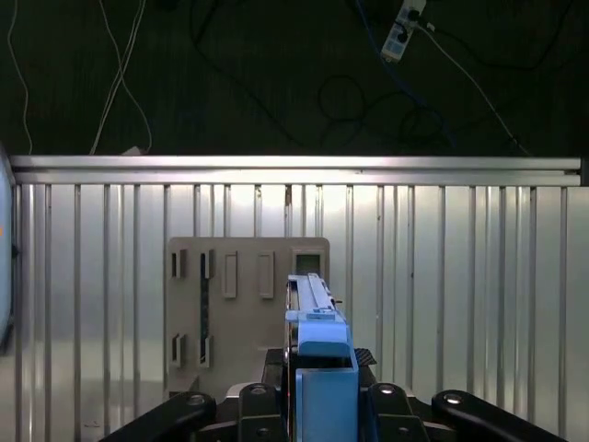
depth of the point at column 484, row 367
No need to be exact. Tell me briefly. Around 470 millimeters.
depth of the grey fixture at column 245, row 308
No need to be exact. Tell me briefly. Around 466 millimeters.
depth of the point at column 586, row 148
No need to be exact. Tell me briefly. Around 1306 millimeters.
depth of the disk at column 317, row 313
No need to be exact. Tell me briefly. Around 142 millimeters.
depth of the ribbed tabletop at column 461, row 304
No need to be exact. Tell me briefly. Around 471 millimeters.
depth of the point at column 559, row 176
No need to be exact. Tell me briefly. Around 468 millimeters.
